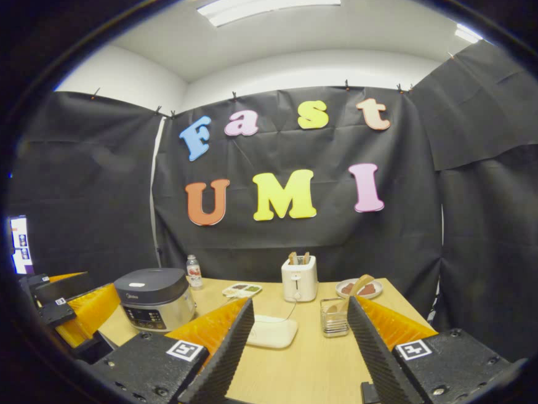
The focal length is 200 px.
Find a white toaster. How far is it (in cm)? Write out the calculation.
Position in the image: (300, 274)
Edges: (282, 280), (317, 277)
Size in pixels = √((317 - 282)² + (280 - 277)²) = 35 px
True size ≈ 13.9 cm
Distance from the camera = focal length × true size / size in pixels = 200 × 13.9 / 35 = 79.4 cm
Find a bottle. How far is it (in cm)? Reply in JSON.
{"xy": [193, 268], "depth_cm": 85.2}
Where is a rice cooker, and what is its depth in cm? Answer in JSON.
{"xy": [157, 303], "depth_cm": 39.9}
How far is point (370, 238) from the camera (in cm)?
104.6
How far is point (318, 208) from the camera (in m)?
1.101
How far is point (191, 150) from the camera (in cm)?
117.5
